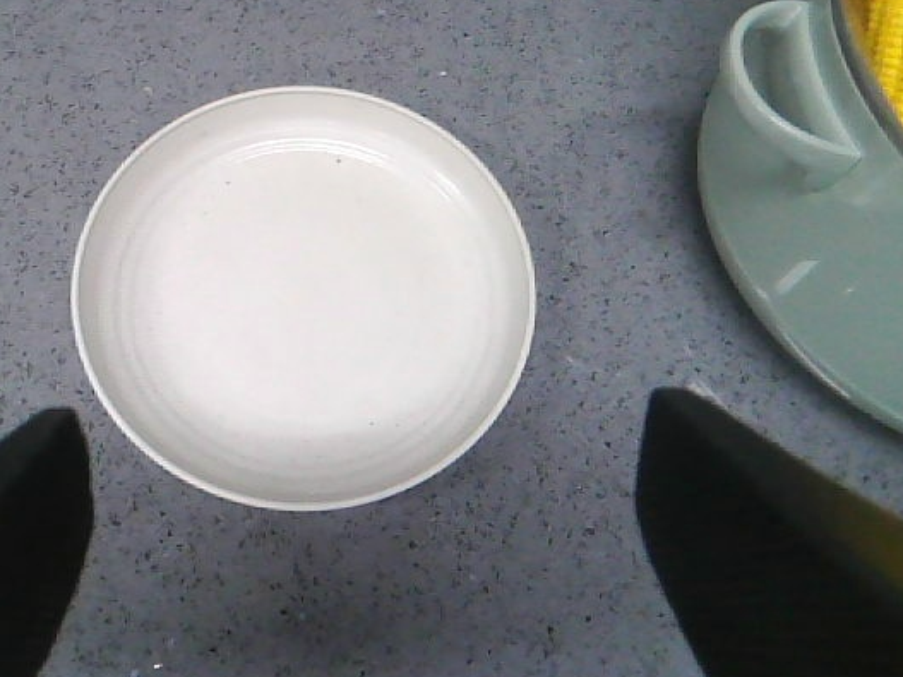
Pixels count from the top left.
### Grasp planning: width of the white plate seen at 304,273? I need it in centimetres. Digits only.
19.1

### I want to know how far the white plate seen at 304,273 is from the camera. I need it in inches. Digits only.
14.9

